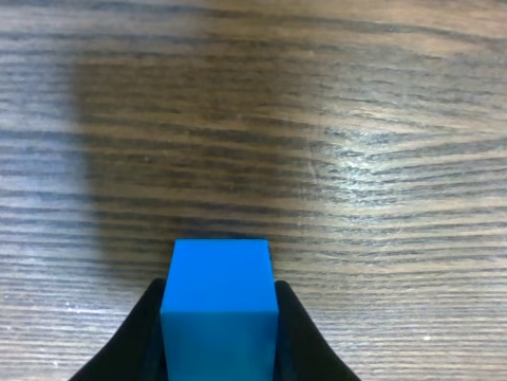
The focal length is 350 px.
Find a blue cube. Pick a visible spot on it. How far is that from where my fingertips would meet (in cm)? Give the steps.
Where the fingertips would meet: at (226, 300), depth ≈ 9.9 cm
Blue cube: at (219, 305), depth ≈ 7.5 cm
Forward = object depth − fingertip depth = 7.5 − 9.9 = -2.4 cm
Right of the fingertips ≈ -0.2 cm
Down from the fingertips ≈ -0.7 cm
Total distance = √(forward² + right² + down²) = √((-2.4)² + (-0.2)² + (-0.7)²) = 2.5 cm
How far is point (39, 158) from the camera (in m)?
0.09
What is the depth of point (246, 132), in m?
0.08
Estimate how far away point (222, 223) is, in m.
0.09
